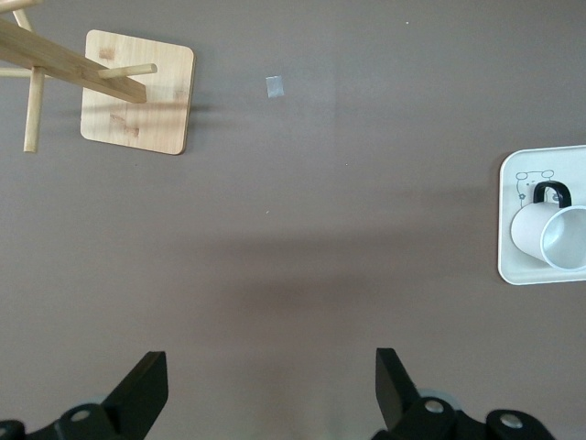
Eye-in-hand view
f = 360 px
<question>Point to any tray, then give the depth in centimeters.</question>
<answer>(507,219), 56.6 centimeters</answer>
<question>How far does pixel (242,324) lie from the point of view of this shot (centimeters)?</question>
<answer>~59.8 centimeters</answer>
